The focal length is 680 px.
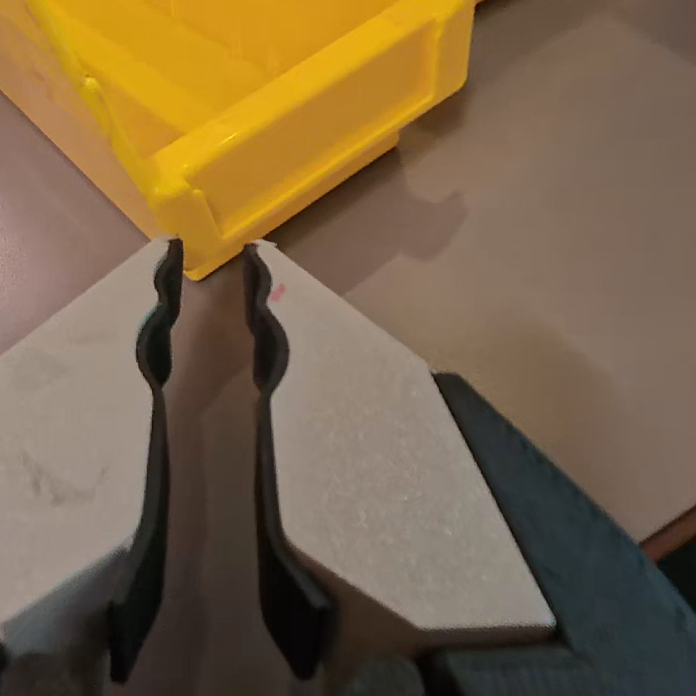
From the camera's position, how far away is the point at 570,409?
16.4 cm

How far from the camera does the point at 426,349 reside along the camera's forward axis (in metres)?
0.174

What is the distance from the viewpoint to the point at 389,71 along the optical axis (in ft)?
0.554

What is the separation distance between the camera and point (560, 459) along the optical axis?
0.514ft

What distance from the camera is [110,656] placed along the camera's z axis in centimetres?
13.5

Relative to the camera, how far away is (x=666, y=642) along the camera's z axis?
72 millimetres

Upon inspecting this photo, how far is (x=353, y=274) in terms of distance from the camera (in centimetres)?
19.1

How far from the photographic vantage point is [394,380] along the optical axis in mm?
98
